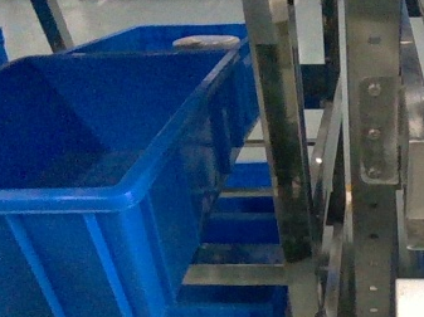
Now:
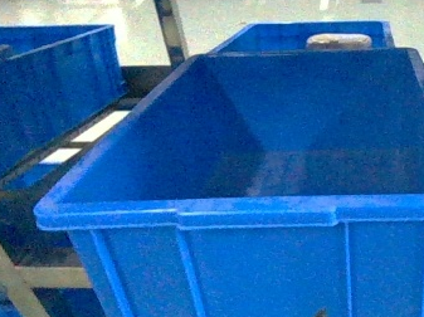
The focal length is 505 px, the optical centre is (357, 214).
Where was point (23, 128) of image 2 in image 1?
out of view
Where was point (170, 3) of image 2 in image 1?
[48, 5]
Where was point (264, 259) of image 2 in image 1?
out of view
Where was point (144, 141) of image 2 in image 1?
out of view
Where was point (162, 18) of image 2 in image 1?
[42, 20]
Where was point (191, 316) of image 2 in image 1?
out of view
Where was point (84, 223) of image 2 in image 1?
out of view
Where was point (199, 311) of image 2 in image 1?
out of view
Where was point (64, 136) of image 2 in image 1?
out of view
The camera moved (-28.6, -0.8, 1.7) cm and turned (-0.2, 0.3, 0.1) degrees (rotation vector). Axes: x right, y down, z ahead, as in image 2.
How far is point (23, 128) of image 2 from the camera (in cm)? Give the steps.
In image 1: out of view, so can't triangulate
Depth by eye ~ 85.3 cm
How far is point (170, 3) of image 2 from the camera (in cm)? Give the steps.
In image 1: (48, 5)
Lens distortion: small
Corrected for the turn = (48, 5) rotated by (0.2, -0.3, -0.1) degrees = (44, 3)
Shift in x = 44 - 170 = -126 px
Pixels from centre = 44 - 357 = -313 px
Depth = (focal length * move right - pixels from centre * move ahead) / shift = (505 * (-28.6) - (-313) * 1.7) / (-126) = (-14443 - (-532.1)) / (-126) = -13910.9 / (-126) = 110.4 cm
